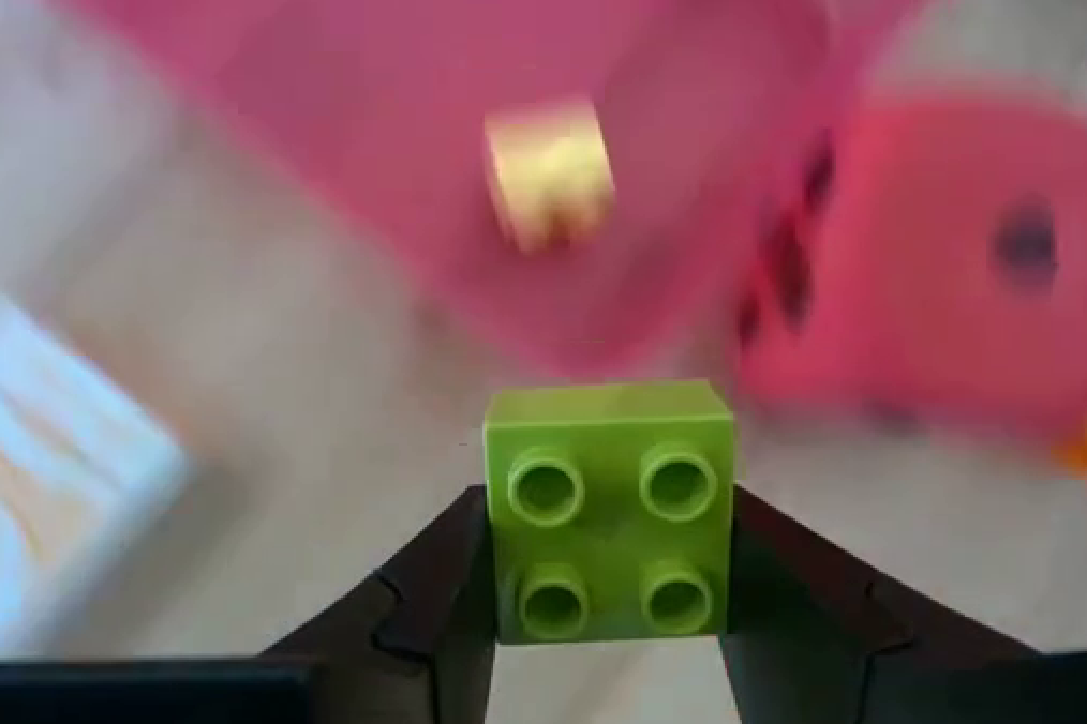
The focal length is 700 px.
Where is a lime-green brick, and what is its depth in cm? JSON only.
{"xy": [609, 510], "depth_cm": 8.9}
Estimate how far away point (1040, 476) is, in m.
0.24
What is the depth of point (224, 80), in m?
0.22
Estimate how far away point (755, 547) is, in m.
0.08
